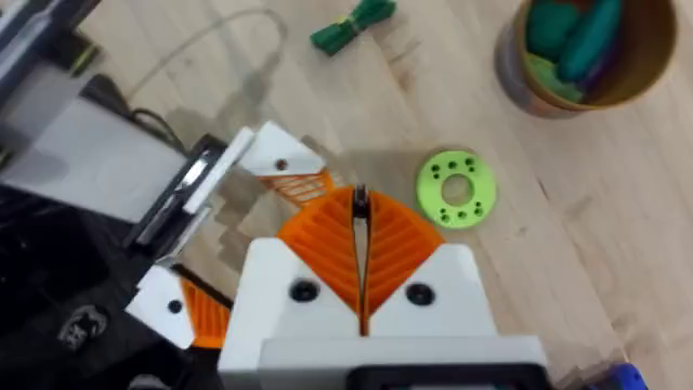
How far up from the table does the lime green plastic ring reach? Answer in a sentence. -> Its top is 2.0 cm up.
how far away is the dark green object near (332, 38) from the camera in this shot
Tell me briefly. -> 42.7 cm or so.
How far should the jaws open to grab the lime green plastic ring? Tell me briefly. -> Best guess: 8.7 cm.
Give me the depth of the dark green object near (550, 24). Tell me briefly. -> About 38.6 cm from the camera.
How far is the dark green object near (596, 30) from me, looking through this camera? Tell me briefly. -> Depth: 37.2 cm.
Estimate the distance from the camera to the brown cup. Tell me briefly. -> Maybe 37.2 cm.
